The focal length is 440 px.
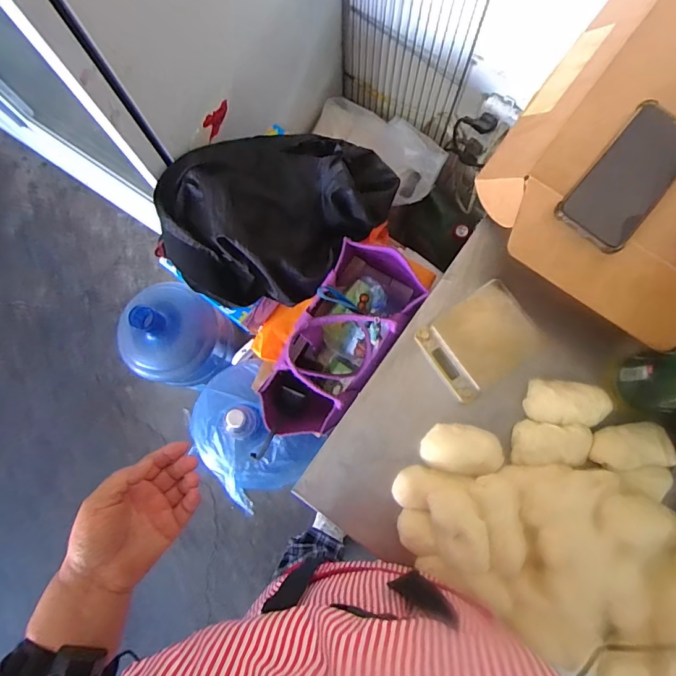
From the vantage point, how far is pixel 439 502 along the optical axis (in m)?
0.462

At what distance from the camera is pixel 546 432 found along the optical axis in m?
0.495

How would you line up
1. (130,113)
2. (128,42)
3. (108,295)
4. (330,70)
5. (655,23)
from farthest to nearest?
1. (108,295)
2. (330,70)
3. (130,113)
4. (128,42)
5. (655,23)

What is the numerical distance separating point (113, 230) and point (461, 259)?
1.265 m

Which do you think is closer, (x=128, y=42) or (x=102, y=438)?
(x=128, y=42)

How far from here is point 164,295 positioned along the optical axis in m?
1.009

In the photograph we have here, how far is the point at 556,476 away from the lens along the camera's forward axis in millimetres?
481

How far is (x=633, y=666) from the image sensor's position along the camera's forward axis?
1.461 feet

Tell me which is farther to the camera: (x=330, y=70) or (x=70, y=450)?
(x=70, y=450)

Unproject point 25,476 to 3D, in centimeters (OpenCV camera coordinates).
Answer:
(-89.3, 39.4, 126.1)

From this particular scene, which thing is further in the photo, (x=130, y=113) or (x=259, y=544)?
(x=259, y=544)

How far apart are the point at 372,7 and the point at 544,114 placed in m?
0.575

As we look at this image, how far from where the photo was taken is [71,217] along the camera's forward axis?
57.44 inches

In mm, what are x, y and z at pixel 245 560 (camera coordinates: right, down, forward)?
(-259, 624, 1241)

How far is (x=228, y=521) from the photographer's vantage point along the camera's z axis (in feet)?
4.078

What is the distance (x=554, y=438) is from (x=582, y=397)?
0.058 meters

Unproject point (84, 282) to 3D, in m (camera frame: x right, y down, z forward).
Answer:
(-0.815, -0.180, 1.424)

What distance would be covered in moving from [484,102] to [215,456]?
912 millimetres

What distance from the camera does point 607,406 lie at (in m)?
0.504

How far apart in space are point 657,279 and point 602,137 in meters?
0.167

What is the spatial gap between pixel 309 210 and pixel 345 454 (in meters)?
0.413

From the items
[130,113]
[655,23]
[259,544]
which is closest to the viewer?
[655,23]

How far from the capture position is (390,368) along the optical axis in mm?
544
